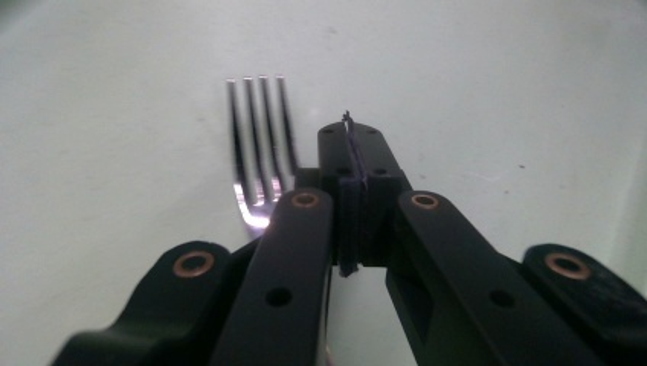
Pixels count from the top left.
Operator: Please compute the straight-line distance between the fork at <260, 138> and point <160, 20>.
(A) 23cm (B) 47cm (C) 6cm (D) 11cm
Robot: (C) 6cm
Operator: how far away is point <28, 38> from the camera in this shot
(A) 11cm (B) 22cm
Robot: (A) 11cm
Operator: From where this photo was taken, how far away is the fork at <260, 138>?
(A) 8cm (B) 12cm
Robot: (B) 12cm
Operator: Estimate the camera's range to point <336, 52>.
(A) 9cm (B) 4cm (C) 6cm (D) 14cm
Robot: (D) 14cm
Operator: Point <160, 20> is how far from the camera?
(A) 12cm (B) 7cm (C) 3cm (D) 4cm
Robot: (A) 12cm
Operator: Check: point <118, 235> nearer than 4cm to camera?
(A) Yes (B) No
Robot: (B) No
